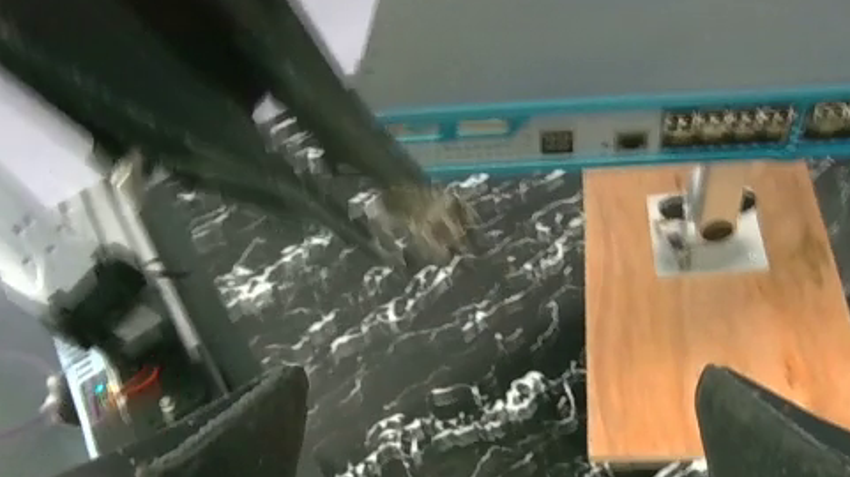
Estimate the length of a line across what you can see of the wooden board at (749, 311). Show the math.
Real span ≈ 22.0 cm
Edges: (587, 318), (846, 307)
Span in the image = √((846 - 587)² + (318 - 307)²) = 259 px
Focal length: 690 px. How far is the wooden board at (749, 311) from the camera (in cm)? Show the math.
Depth = focal length × real span / span in the image = 690 × 22.0 / 259 = 58.6 cm
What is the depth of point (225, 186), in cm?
17.9
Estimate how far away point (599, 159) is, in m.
0.345
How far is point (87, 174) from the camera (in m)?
0.865
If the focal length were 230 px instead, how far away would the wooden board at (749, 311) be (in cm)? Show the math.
Depth = focal length × real span / span in the image = 230 × 22.0 / 259 = 19.5 cm
